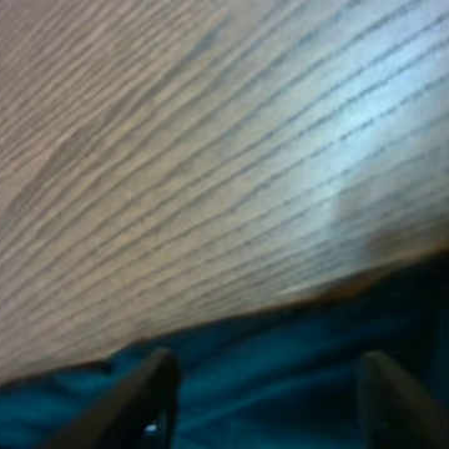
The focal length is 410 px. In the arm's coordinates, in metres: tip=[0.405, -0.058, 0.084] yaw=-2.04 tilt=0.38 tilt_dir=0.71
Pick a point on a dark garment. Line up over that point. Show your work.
Dark garment: at (268, 363)
Spot straight below the gripper: (340, 247)
Error right in the image ≈ -0.027 m
Error up in the image ≈ -0.057 m
Image right, in the arm's axes = (cos(yaw), sin(yaw)) = (cos(-2.04), sin(-2.04)) = (-0.452, -0.892)
Image up, in the arm's axes = (-sin(yaw), cos(yaw)) = (0.892, -0.452)
Move = error right * image right + error up * image up = -0.027 * (-0.452, -0.892) + (-0.057) * (0.892, -0.452) = (-0.039, 0.050) m
Target = tip + move = (0.405, -0.058) + (-0.039, 0.050) = (0.366, -0.008) m
Distance to move = sqrt((-0.039)^2 + 0.050^2) = 0.063 m
Lined up to begin with (within 0.02 m)? 0.063 >= 0.02, so no
